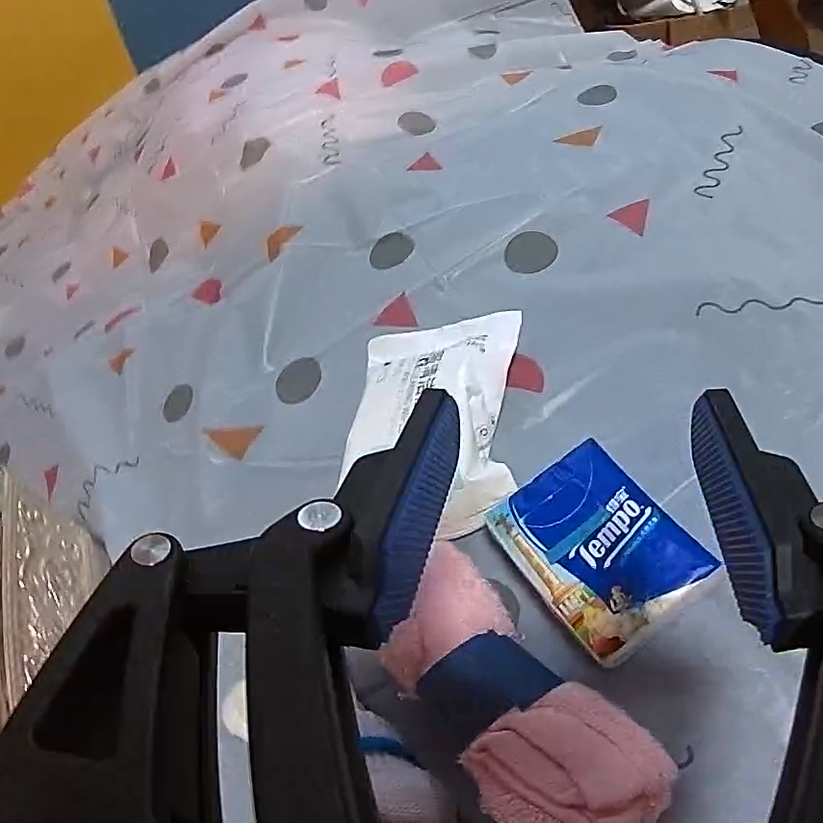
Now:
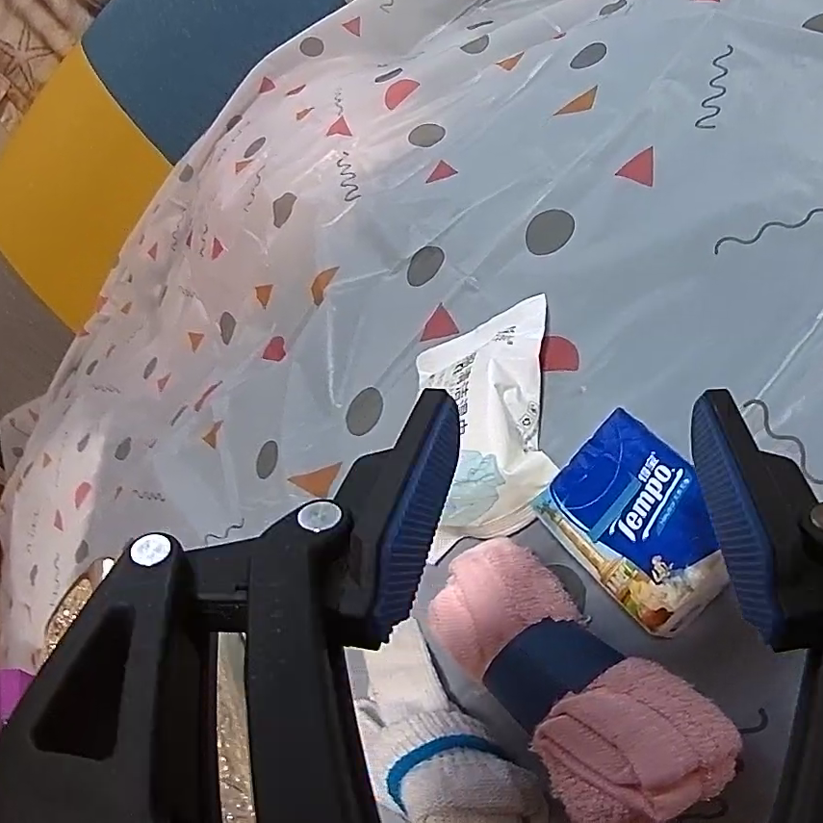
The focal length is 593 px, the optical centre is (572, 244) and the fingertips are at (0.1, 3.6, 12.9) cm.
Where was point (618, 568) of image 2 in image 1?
[574, 592]
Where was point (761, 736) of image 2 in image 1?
[688, 772]
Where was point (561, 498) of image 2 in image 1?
[521, 514]
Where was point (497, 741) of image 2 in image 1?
[411, 747]
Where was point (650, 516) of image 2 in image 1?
[614, 547]
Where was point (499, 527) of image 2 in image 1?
[443, 530]
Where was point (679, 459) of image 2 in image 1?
[647, 498]
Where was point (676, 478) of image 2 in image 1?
[644, 515]
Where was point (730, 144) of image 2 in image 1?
[724, 217]
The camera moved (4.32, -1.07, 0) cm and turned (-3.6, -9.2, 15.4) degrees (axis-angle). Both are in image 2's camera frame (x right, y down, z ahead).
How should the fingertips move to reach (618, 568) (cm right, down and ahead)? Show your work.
In image 1: (574, 592)
Lens distortion: noticeable, but triangulation still works here
With the camera's turn undone = (574, 592) rotated by (3.6, 9.2, -15.4) degrees = (755, 527)
Disparity in x = 755 - 618 = 137 px
Pixels from centre = 755 - 572 = 183 px
Depth = (focal length * move right - pixels from centre * move ahead) / disparity = (593 * 4.32 - 183 * 0) / 137 = (2561.76 - 0) / 137 = 2561.76 / 137 = 18.7 cm
Right of the camera: about 1.6 cm
Down from the camera: about 11.5 cm
From the fingertips = (right, down, depth) - fingertips = (1.6, 11.5, 18.7) - (0.1, 3.6, 12.9) = (1.5, 7.9, 5.8) cm
Between the fingers? no
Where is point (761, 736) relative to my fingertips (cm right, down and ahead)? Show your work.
In image 1: (688, 772)
Lens distortion: too large to triangulate
Depth by eye: about 13.6 cm
Right of the camera: about 6.2 cm
Down from the camera: about 16.1 cm
From the fingertips = (right, down, depth) - fingertips = (6.2, 16.1, 13.6) - (0.1, 3.6, 12.9) = (6.1, 12.5, 0.7) cm
Between the fingers? no
